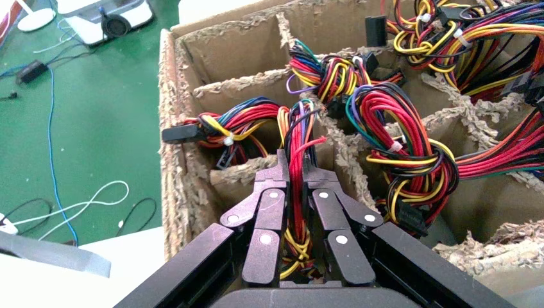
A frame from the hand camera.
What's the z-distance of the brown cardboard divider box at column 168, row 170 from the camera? About 171 millimetres.
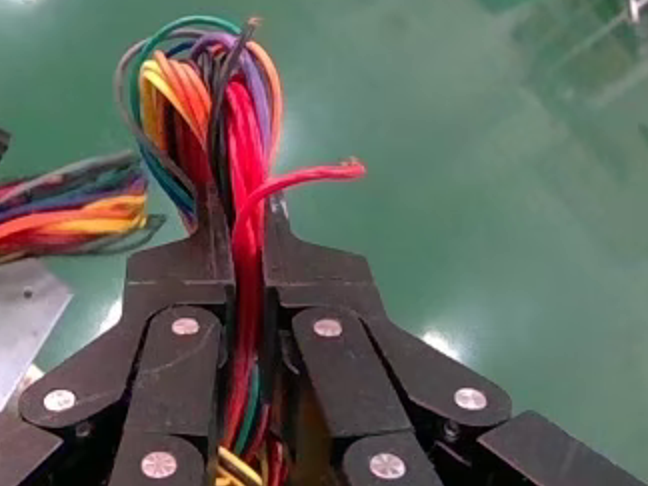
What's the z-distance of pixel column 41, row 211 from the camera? About 243 millimetres.
